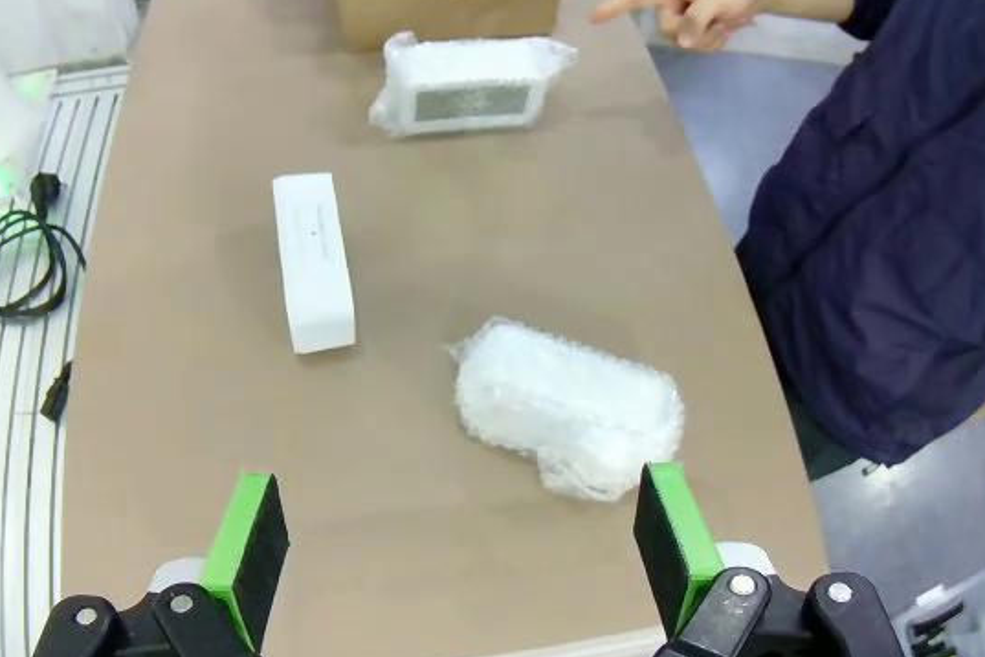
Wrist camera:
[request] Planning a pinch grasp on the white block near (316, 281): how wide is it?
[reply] 4.5cm.
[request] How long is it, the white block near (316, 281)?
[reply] 13.8cm.
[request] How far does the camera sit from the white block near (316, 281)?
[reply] 46.8cm.
